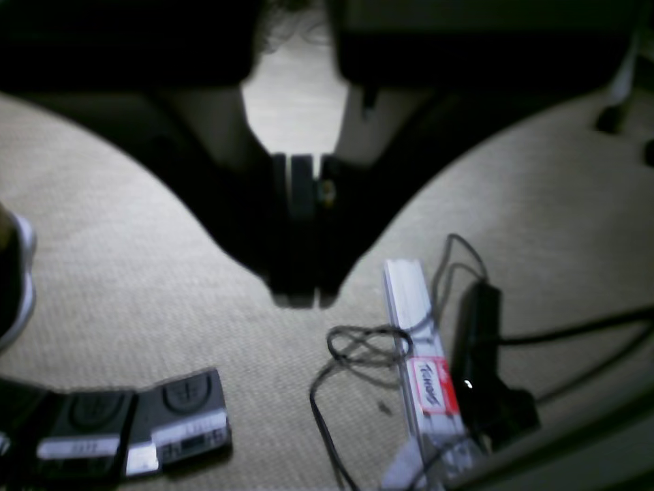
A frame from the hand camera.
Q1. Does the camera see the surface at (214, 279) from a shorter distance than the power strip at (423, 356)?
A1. no

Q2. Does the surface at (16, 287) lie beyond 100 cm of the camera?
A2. no

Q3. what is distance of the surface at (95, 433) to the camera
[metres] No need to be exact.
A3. 0.45 m

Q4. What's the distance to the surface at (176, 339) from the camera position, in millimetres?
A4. 577 mm

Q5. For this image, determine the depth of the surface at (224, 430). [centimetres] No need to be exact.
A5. 47 cm

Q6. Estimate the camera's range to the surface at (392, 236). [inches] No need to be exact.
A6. 31 in

